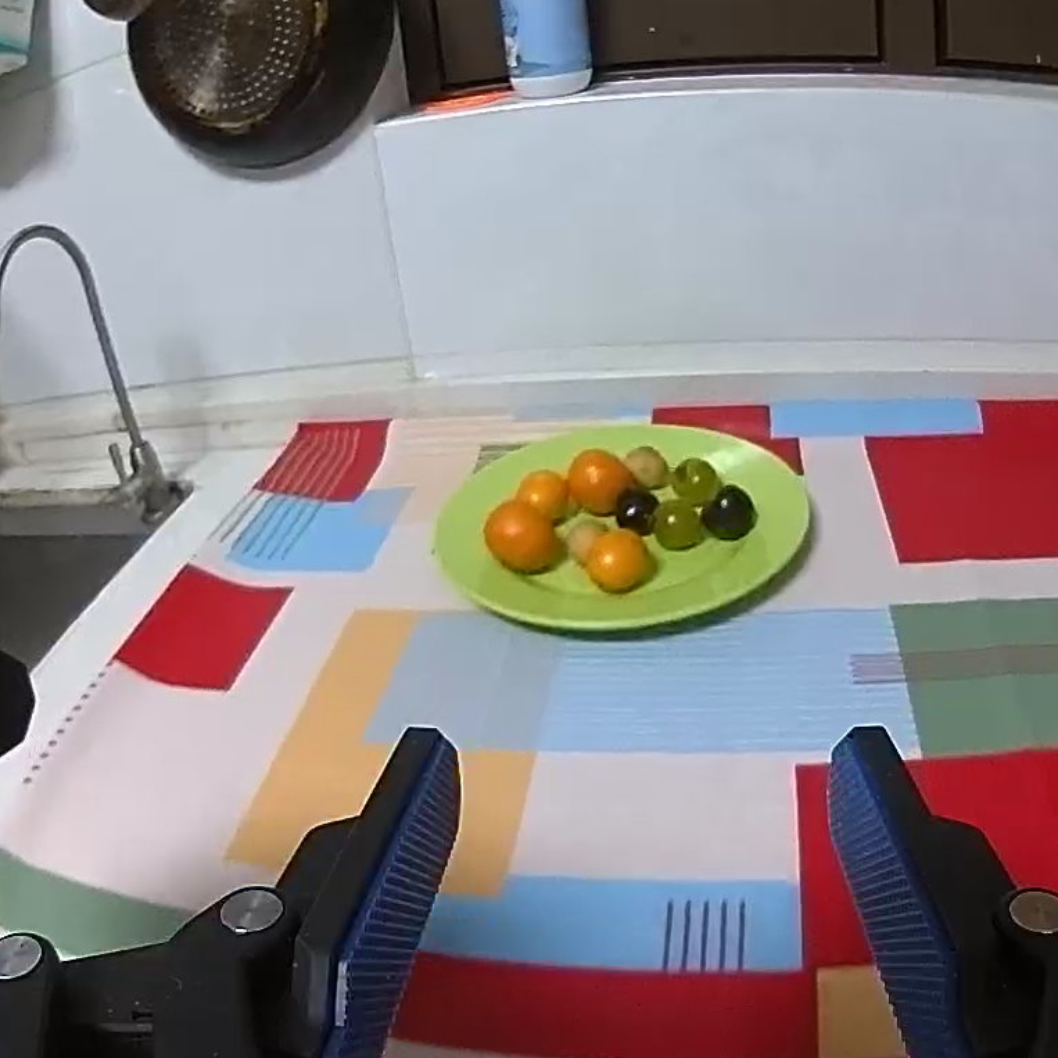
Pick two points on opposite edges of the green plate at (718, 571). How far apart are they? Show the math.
Physical size ≈ 21.8 cm
Edges: (434, 529), (809, 529)
Size in the image = 809 - 434 = 375 px
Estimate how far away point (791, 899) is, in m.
0.29
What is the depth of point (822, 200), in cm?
55.2
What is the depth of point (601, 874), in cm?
30.7
